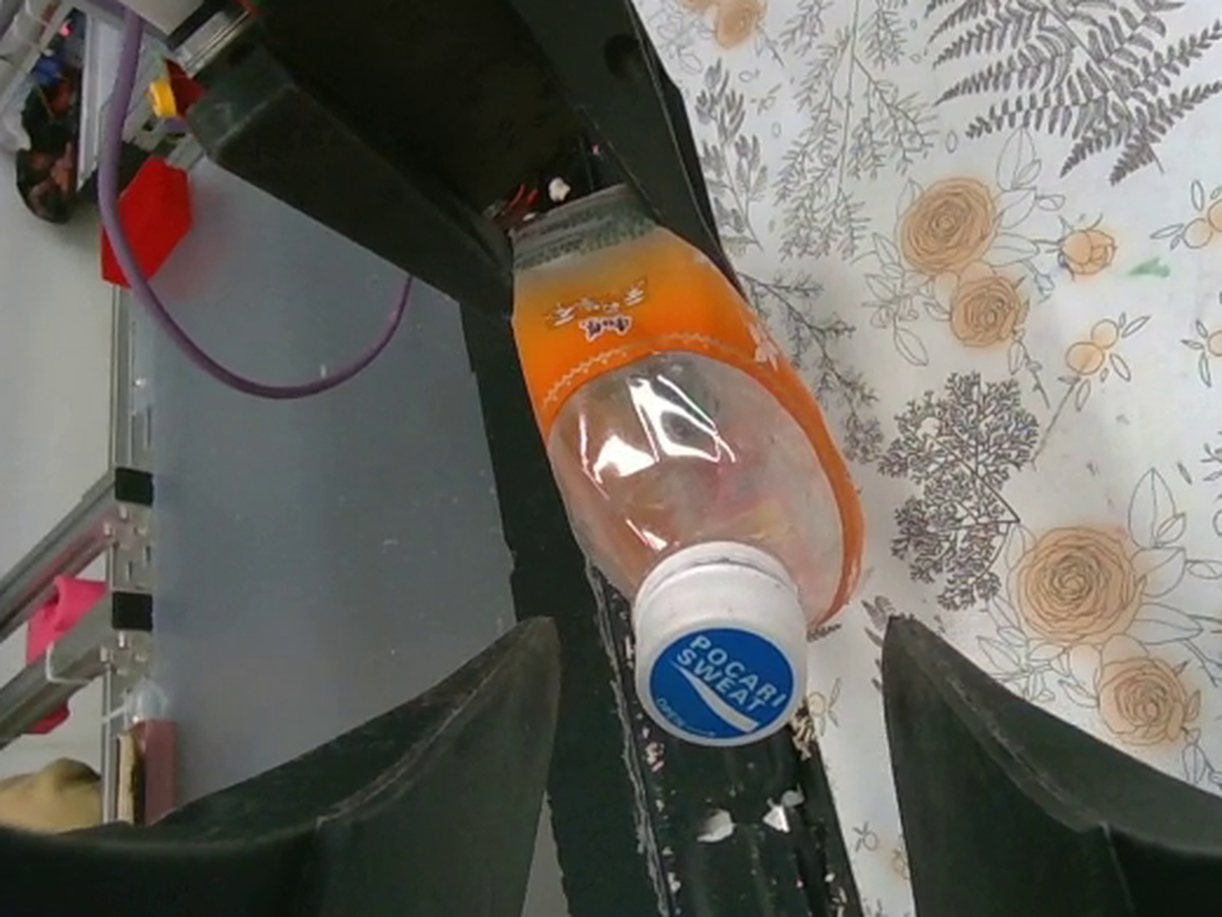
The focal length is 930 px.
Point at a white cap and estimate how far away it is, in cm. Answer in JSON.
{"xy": [721, 627], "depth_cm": 15.6}
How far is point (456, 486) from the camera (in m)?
0.502
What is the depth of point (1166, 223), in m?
0.304
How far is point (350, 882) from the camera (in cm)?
6.8
